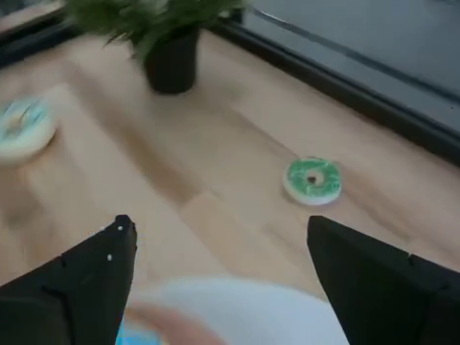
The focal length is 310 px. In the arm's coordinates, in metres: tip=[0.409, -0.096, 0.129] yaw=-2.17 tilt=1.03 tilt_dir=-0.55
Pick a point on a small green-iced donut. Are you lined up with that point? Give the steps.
Small green-iced donut: pixel (312, 180)
Spot straight below the gripper: (224, 325)
Error right in the picture ≈ 0.084 m
Error up in the picture ≈ 0.112 m
Picture right, in the arm's axes = (cos(yaw), sin(yaw)) = (cos(-2.17), sin(-2.17)) = (-0.564, -0.826)
Picture up, in the arm's axes = (-sin(yaw), cos(yaw)) = (0.826, -0.564)
Move = error right · picture right + error up · picture up = 0.084 · (-0.564, -0.826) + 0.112 · (0.826, -0.564) = (0.045, -0.133) m
Goal = tip + move = (0.409, -0.096) + (0.045, -0.133) = (0.454, -0.229) m
Distance to move = √(0.045² + (-0.133)²) = 0.140 m
Lined up (within 0.02 m)? 0.140 ≥ 0.02, so no
